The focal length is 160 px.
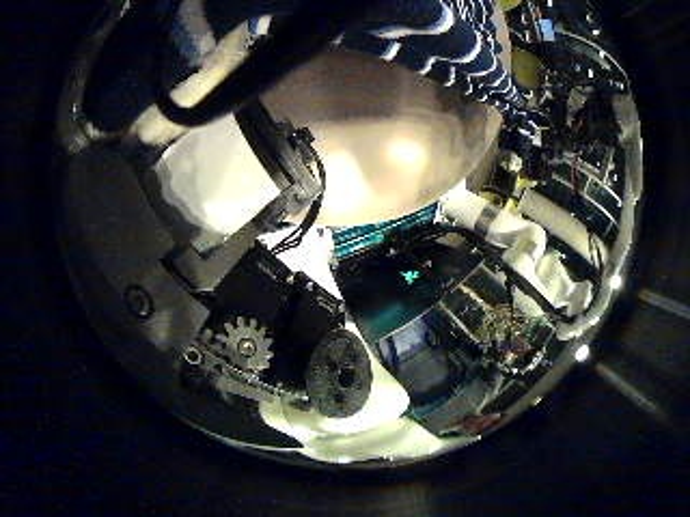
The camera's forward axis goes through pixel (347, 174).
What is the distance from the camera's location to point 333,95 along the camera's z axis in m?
0.163

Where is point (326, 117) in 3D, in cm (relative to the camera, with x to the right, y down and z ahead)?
(-2.2, -6.1, 17.0)

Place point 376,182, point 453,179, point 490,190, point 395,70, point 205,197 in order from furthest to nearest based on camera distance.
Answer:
1. point 490,190
2. point 453,179
3. point 376,182
4. point 395,70
5. point 205,197

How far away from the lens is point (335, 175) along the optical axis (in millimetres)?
202

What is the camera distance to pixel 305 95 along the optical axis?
15.2cm

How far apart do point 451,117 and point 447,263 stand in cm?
37.0

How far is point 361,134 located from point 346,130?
21mm

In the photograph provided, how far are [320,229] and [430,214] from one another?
33.2 cm

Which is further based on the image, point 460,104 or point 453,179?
point 453,179

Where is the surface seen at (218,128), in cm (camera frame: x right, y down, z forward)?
(-12.4, -4.5, 12.8)

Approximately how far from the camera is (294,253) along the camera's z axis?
26.6 cm

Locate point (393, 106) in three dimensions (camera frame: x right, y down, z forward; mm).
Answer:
(59, -87, 197)

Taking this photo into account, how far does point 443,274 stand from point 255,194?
438mm

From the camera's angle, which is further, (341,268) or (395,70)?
(341,268)

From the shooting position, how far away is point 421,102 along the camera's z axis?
0.212 metres

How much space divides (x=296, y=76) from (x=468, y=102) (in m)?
0.317

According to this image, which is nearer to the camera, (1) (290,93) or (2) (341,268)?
(1) (290,93)

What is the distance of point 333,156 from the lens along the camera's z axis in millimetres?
191

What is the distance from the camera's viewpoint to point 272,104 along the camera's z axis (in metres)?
0.142

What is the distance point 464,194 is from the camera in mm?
403

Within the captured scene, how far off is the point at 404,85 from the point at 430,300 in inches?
15.97

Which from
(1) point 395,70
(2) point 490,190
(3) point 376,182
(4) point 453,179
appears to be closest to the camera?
(1) point 395,70

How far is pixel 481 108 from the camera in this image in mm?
286
